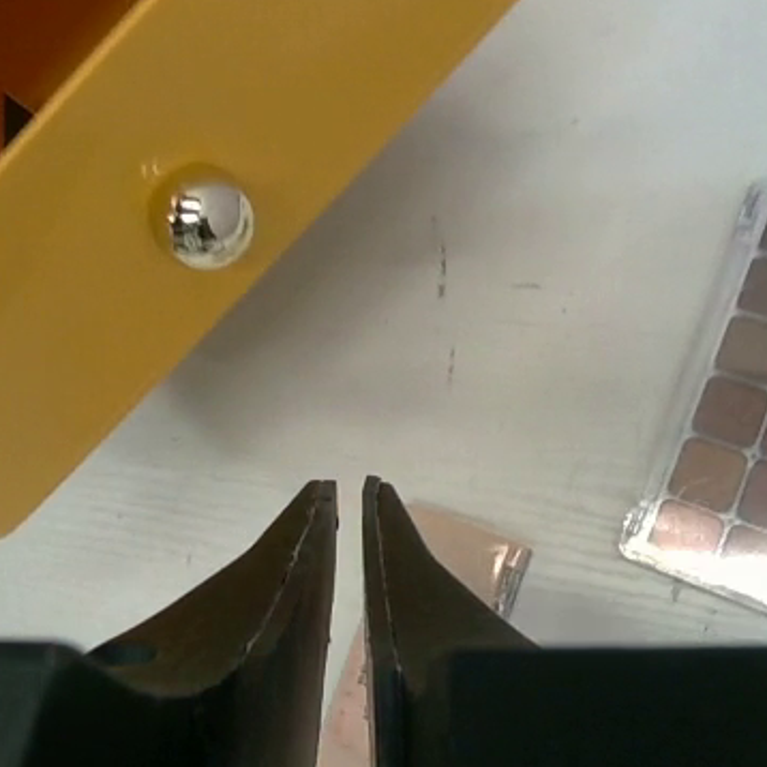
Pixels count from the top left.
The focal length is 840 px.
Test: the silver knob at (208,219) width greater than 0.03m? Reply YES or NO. NO.
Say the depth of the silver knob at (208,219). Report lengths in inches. 7.1in.
